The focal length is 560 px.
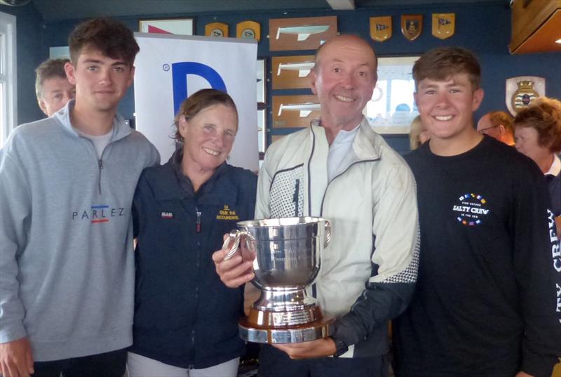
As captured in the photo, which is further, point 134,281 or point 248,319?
point 134,281

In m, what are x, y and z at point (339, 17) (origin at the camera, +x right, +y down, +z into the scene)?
(0.58, -1.66, 5.46)

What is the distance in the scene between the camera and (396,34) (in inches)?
209

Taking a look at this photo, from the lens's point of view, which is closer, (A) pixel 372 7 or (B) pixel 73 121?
(B) pixel 73 121

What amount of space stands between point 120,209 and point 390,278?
933mm

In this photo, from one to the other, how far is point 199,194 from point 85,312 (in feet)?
1.79

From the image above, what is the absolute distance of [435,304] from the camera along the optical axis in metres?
1.87

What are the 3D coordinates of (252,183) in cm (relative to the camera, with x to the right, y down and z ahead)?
(-10, -2, 204)

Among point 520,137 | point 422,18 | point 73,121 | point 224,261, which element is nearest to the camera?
point 224,261

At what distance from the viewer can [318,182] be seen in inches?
68.5

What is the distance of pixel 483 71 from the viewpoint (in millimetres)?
5238

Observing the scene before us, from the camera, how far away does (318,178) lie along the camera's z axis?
5.71ft

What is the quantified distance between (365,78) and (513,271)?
31.3 inches

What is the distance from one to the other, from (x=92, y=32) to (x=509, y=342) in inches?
68.6

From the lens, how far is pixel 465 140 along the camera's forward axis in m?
1.93

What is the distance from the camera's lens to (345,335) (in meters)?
1.58

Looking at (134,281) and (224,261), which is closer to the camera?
(224,261)

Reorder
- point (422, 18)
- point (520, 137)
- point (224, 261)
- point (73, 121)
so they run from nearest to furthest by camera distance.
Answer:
point (224, 261), point (73, 121), point (520, 137), point (422, 18)

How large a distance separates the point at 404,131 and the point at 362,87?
3657mm

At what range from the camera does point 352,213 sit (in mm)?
1687

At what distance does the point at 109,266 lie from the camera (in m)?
1.89

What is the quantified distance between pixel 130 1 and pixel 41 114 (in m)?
1.57

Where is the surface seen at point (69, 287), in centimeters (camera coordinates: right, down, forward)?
(-69, 32, 183)
